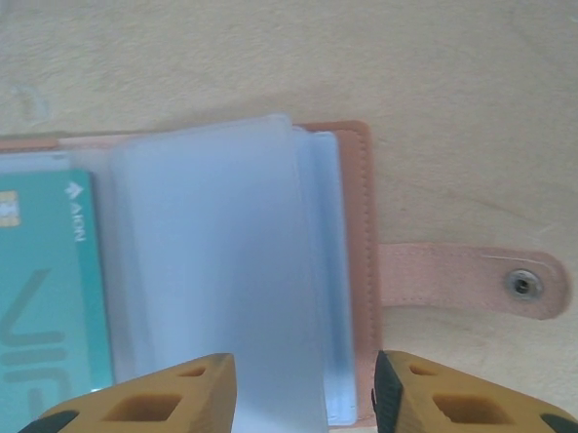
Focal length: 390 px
Could you work out how far sideways the hand needs to shift to line up with the card holder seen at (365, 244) (mm)?
Answer: It's 19 mm to the right.
What do the fingertips have to move, sideways, up/down and forward/back, to reach the teal credit card (mm)?
Answer: It needs 84 mm to the left, 0 mm up and 30 mm forward.
How far ahead of the fingertips is the card holder, measured along the gripper's pointing direction (mm)?
Answer: About 47 mm.
